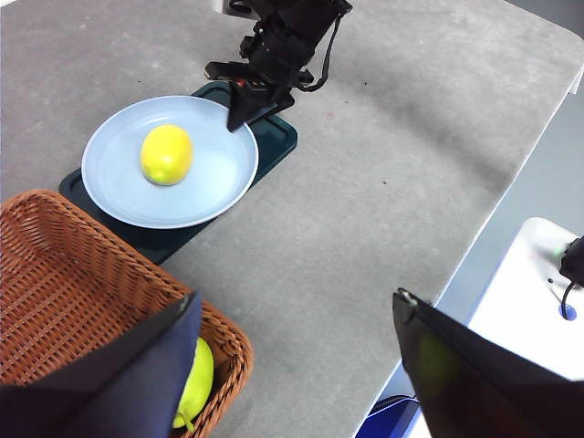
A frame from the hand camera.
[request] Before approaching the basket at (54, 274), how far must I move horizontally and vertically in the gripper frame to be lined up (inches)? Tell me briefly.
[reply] Go 10 inches to the left and 5 inches down.
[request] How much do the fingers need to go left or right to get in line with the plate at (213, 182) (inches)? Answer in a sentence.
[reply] The left/right gap between the gripper fingers and the plate at (213, 182) measures 4 inches to the left.
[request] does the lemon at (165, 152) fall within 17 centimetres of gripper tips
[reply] No.
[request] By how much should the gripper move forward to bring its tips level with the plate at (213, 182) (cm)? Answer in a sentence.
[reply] The plate at (213, 182) lies ahead of the gripper tips, along the gripper axis, by 39 centimetres.
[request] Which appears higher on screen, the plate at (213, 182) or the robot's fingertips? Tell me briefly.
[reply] In the 2D image, the plate at (213, 182) appears higher than the robot's fingertips.
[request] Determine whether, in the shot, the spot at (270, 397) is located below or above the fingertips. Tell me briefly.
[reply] In the shot, the spot at (270, 397) is below the fingertips.
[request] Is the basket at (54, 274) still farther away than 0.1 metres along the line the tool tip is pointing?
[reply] Yes.
